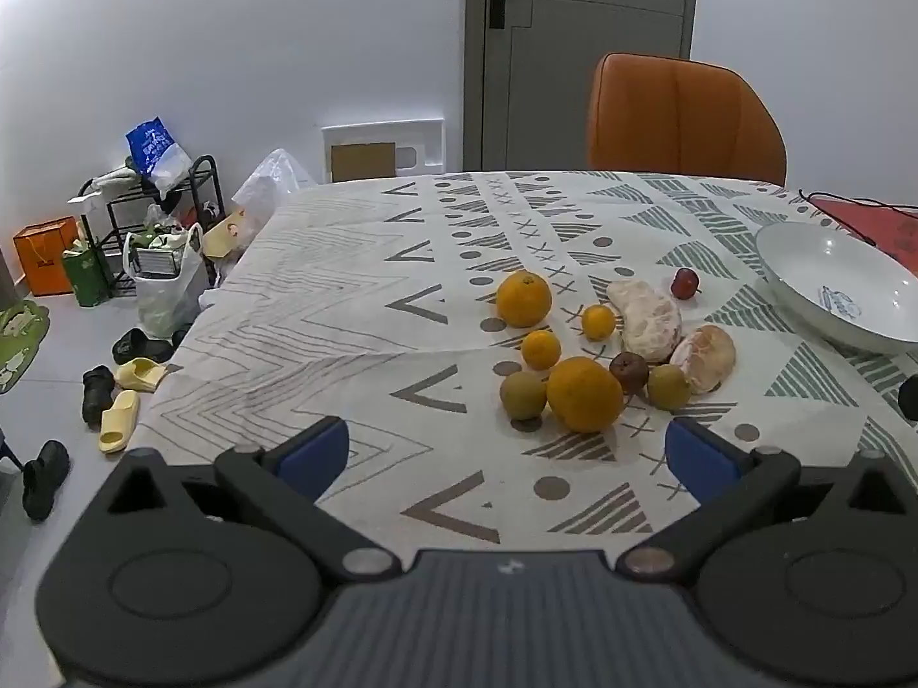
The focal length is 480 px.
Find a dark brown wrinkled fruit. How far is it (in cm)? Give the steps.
Position in the image: (628, 369)
Edges: (620, 353), (642, 388)
Span in the image = √((642 − 620)² + (388 − 353)²) = 41 px
Actual span ≈ 2.5 cm
Depth = focal length × actual span ÷ span in the image = 480 × 2.5 ÷ 41 = 29.3 cm
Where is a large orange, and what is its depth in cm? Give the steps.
Position in the image: (523, 296)
Edges: (503, 319), (543, 280)
Span in the image = √((543 − 503)² + (319 − 280)²) = 56 px
Actual span ≈ 3.9 cm
Depth = focal length × actual span ÷ span in the image = 480 × 3.9 ÷ 56 = 33.4 cm
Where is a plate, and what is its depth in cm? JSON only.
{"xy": [836, 281], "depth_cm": 40.6}
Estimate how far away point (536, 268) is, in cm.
39.2
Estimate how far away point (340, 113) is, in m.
1.590
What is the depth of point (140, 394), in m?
1.181
